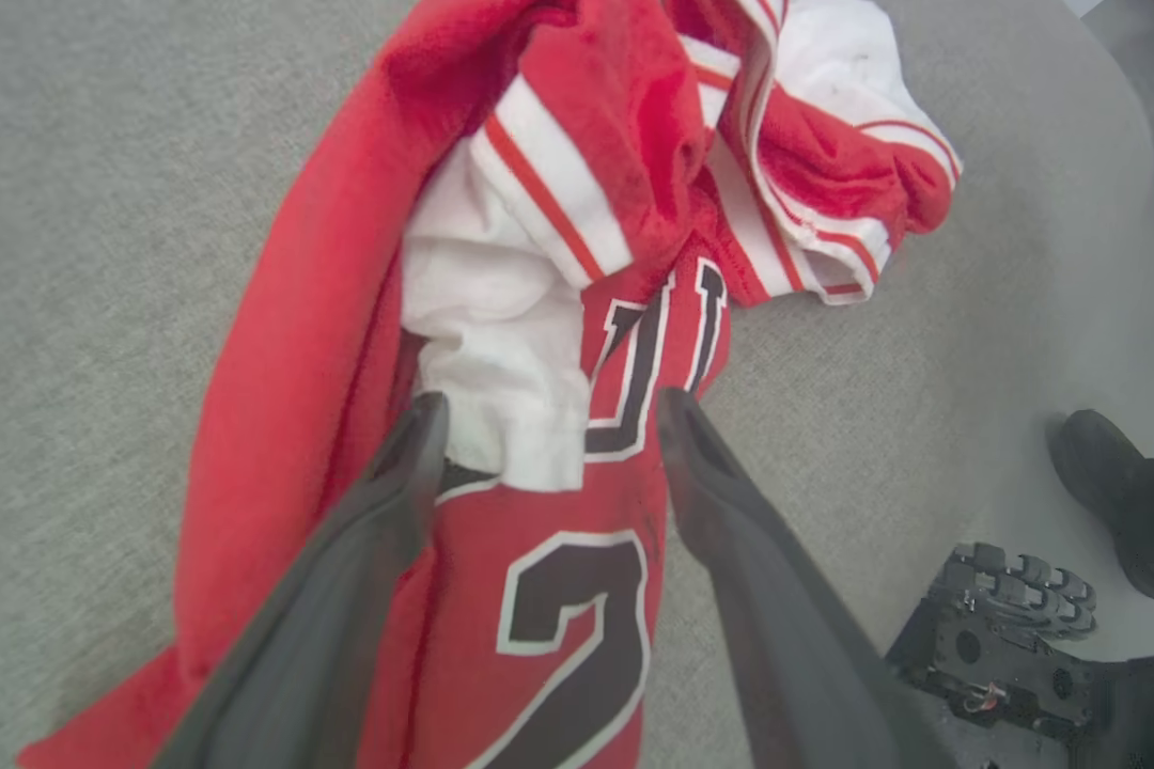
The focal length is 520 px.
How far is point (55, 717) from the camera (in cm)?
11.2
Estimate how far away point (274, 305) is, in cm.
9.9
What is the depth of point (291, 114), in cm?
16.7
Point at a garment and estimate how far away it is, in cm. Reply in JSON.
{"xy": [643, 177], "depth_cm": 11.1}
